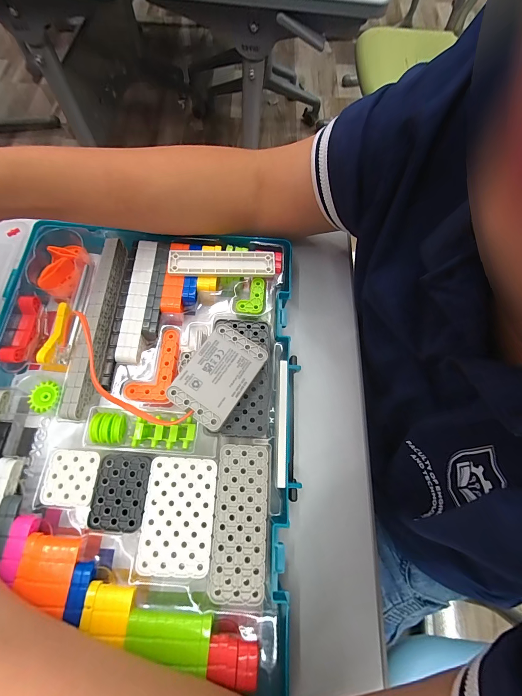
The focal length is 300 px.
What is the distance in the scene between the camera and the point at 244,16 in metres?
0.52

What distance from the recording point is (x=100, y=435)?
237 millimetres

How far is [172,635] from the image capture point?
19.8cm

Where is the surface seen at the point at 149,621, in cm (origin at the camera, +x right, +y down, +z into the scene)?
(-7.5, 18.2, 20.0)

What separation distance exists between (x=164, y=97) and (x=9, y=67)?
2.343ft

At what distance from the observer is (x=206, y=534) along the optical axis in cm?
21.7

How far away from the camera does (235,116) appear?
1259mm

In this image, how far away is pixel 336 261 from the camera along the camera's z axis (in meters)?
0.35

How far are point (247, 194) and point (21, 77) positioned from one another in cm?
175.4

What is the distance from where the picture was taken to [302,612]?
0.800ft

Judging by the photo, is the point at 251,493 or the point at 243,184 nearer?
the point at 251,493

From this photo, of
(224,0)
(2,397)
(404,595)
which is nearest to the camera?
(2,397)

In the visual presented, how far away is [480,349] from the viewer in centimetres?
18.0

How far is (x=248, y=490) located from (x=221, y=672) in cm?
10.4

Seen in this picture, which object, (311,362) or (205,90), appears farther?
(205,90)

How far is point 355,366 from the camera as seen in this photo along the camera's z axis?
12.27 inches

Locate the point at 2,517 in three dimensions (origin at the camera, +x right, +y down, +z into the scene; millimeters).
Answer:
(-183, 120, 205)

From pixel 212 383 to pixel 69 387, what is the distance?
120 millimetres

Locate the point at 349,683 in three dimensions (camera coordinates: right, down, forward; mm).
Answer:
(64, 248, 231)

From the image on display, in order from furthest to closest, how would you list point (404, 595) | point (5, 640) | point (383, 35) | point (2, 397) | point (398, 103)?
point (383, 35) > point (404, 595) > point (2, 397) > point (398, 103) > point (5, 640)

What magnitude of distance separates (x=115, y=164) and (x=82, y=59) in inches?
48.59

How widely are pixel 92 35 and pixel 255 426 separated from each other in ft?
4.25

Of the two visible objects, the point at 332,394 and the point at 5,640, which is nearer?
the point at 5,640
